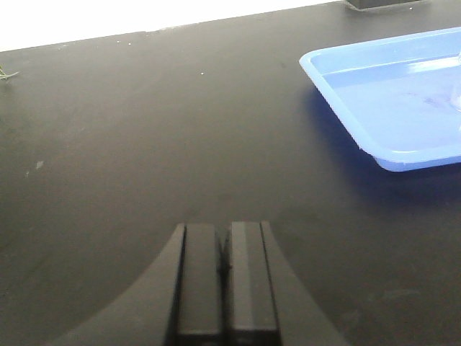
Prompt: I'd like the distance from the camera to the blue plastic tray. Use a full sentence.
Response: The blue plastic tray has a depth from the camera of 16.2 in.

